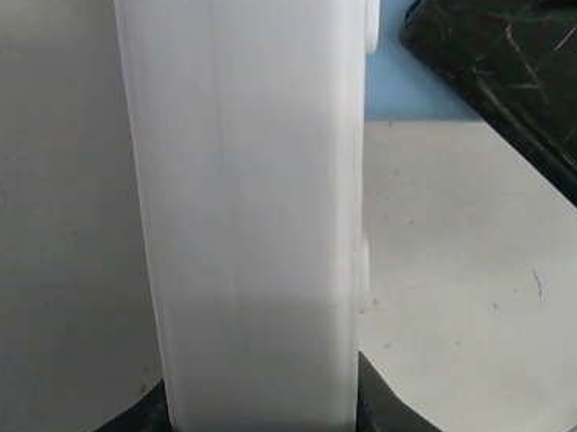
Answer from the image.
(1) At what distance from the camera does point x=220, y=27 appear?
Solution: Roughly 73 mm.
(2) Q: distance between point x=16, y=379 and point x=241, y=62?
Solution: Roughly 97 mm.
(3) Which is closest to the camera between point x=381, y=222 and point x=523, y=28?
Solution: Point x=523, y=28.
